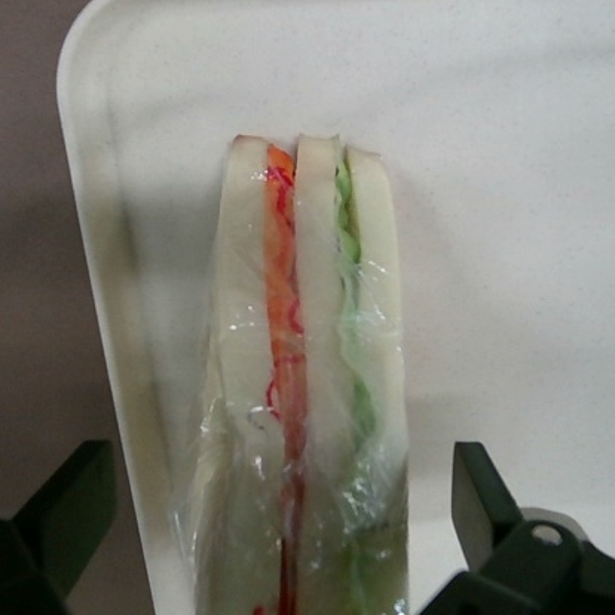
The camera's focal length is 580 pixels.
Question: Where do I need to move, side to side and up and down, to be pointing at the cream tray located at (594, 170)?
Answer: About 96 millimeters right and 79 millimeters up.

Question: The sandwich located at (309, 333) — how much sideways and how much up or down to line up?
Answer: That's 7 millimeters right and 37 millimeters up.

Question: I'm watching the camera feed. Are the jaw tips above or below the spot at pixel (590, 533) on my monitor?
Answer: The jaw tips appear above the spot at pixel (590, 533) in the image.

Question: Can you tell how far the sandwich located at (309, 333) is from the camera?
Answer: The sandwich located at (309, 333) sits about 150 millimeters away.

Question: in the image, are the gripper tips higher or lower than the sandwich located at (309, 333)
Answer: The gripper tips are lower in the image.

